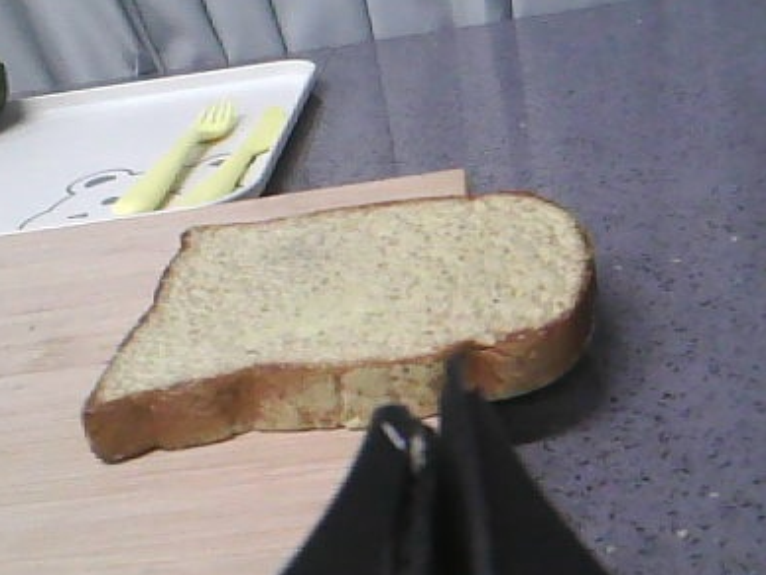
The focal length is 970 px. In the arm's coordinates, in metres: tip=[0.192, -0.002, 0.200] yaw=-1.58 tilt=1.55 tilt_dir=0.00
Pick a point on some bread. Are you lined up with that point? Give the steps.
Bread: pixel (363, 298)
Where the gripper would land, going straight down: below the image
Gap right in the image: about -0.031 m
Gap up in the image: about 0.162 m
Image right, in the arm's axes = (cos(yaw), sin(yaw)) = (cos(-1.58), sin(-1.58)) = (-0.009, -1.000)
Image up, in the arm's axes = (-sin(yaw), cos(yaw)) = (1.000, -0.009)
Move = gap right * image right + gap up * image up = -0.031 * (-0.009, -1.000) + 0.162 * (1.000, -0.009) = (0.162, 0.030) m
Target = tip + move = (0.192, -0.002) + (0.162, 0.030) = (0.354, 0.028) m
Length of the move = sqrt(0.162^2 + 0.030^2) = 0.165 m
Lined up (within 0.02 m)? 0.165 >= 0.02, so no
